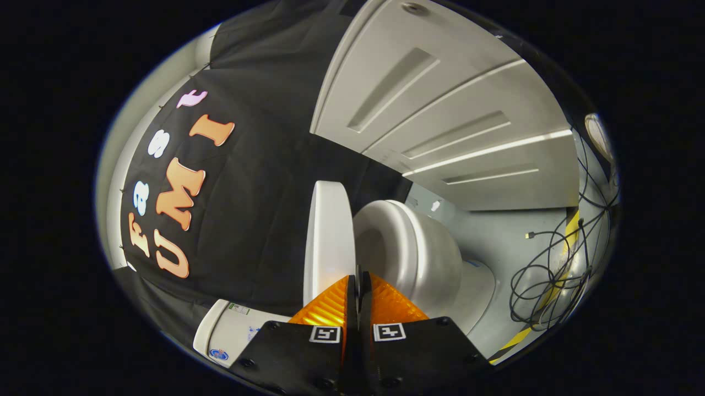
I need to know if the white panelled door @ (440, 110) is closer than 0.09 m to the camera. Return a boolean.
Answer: false
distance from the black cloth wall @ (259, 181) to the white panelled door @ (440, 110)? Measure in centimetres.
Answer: 94.0 cm
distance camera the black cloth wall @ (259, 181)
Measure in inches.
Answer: 34.2 in
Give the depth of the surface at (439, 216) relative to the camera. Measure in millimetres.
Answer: 853 mm
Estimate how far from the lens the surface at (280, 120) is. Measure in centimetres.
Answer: 83.8 cm
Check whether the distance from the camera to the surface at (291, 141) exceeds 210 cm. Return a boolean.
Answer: false
